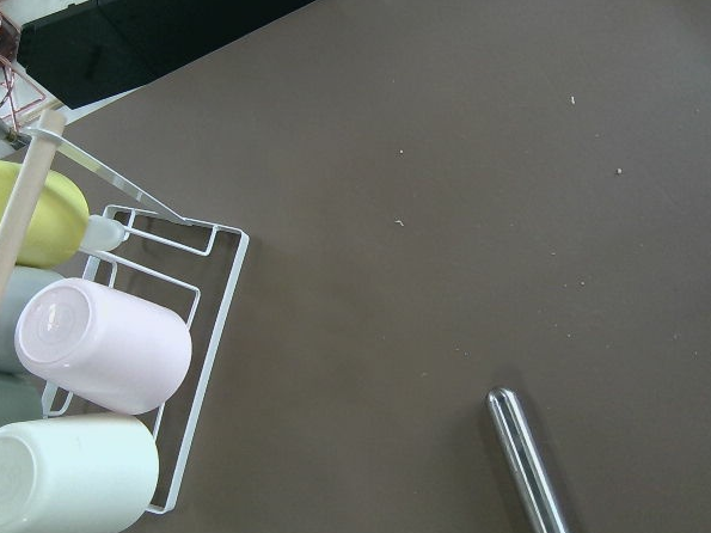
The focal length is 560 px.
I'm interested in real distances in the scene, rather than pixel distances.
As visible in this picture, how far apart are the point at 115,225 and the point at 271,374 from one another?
0.596ft

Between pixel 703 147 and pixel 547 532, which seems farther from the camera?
pixel 703 147

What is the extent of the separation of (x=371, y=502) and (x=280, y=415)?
0.309 feet

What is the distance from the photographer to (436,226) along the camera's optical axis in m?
0.451

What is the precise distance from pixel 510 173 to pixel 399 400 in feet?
0.664

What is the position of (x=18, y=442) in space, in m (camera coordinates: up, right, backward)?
(-0.092, -0.175, -0.288)

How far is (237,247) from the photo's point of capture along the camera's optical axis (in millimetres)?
472

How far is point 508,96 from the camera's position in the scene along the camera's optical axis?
468 mm

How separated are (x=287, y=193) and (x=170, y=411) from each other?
204 millimetres

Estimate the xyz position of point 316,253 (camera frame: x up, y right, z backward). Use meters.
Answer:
(0.010, -0.033, -0.461)

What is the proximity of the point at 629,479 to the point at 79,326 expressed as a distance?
0.369 meters

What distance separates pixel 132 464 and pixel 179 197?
24.1cm

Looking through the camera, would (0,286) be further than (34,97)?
No

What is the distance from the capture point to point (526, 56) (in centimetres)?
47.4

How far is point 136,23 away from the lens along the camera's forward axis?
52.2 cm

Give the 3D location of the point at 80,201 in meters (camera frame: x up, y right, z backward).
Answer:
(0.047, -0.199, -0.404)

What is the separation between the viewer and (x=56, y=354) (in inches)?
11.70

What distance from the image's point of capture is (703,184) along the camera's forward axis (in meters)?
0.426

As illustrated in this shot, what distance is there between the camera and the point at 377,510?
406mm

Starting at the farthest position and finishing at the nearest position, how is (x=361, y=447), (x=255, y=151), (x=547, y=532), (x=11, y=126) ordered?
(x=11, y=126) > (x=255, y=151) > (x=361, y=447) > (x=547, y=532)

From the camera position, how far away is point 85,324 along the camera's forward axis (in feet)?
0.986

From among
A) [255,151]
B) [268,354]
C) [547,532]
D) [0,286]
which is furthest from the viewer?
[255,151]

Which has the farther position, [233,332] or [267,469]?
[233,332]
